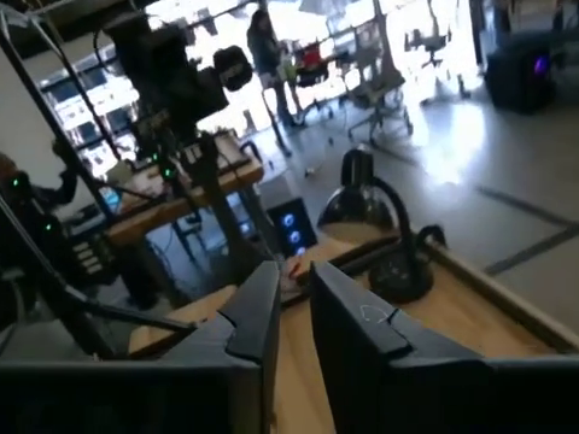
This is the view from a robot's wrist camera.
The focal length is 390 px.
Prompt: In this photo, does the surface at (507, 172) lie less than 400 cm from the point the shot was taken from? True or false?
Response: true

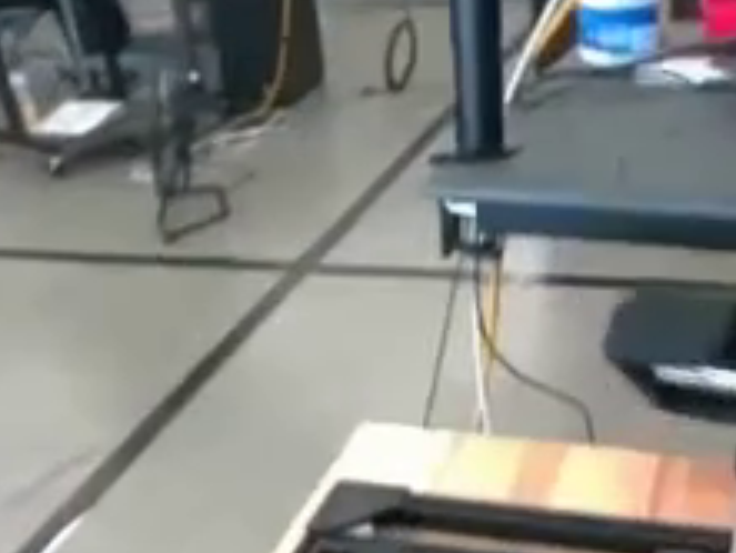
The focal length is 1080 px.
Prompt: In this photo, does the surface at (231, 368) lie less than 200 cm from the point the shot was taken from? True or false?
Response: false

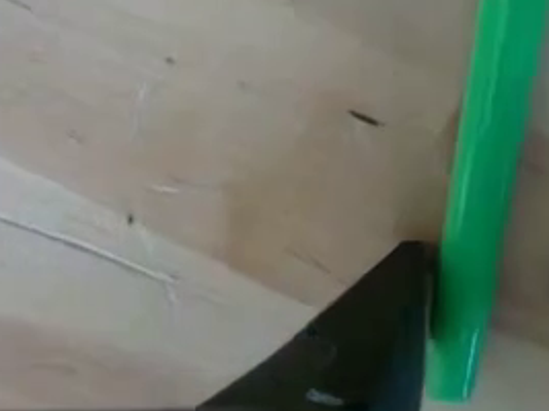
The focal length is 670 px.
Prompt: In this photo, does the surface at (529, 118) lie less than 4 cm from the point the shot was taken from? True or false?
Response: false

